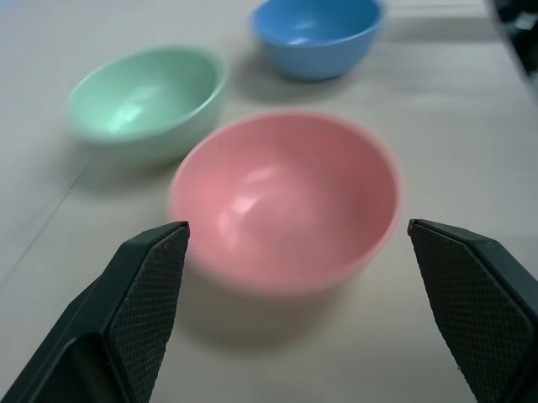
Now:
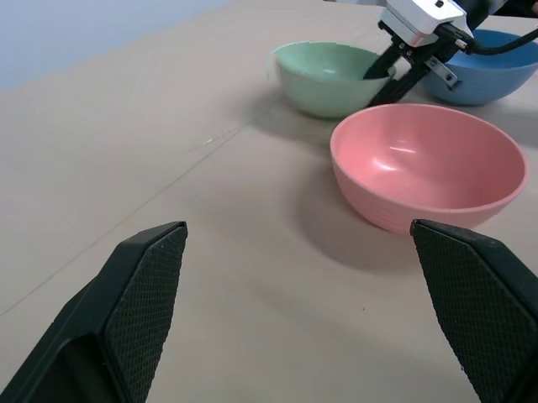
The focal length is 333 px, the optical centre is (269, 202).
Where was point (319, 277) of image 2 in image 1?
[215, 358]
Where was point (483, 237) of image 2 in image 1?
on the gripper
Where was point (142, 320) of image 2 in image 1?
on the gripper
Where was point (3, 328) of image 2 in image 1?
out of view
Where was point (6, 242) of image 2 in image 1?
out of view
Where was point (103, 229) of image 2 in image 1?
out of view
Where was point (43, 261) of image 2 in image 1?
out of view
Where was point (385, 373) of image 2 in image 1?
out of view
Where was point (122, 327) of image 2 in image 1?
on the gripper
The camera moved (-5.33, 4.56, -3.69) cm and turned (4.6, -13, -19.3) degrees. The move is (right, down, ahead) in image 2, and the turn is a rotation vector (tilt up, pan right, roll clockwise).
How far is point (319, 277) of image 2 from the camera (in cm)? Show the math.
Match in image 1: (215, 358)
Lens distortion: small
Corrected for the turn = (215, 358) rotated by (-4.6, 13, 19.3) degrees = (236, 372)
Shift in y = 372 - 277 = 95 px
Pixels from centre = 372 - 202 = 170 px
Depth = (focal length * move down - pixels from centre * move ahead) / shift = (333 * 4.56 - 170 * (-3.69)) / 95 = (1518.48 - (-627.3)) / 95 = 2145.78 / 95 = 22.6 cm
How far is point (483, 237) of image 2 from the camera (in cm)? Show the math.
Match in image 1: it moves with the camera, so can't triangulate
Estimated depth ≈ 7.7 cm
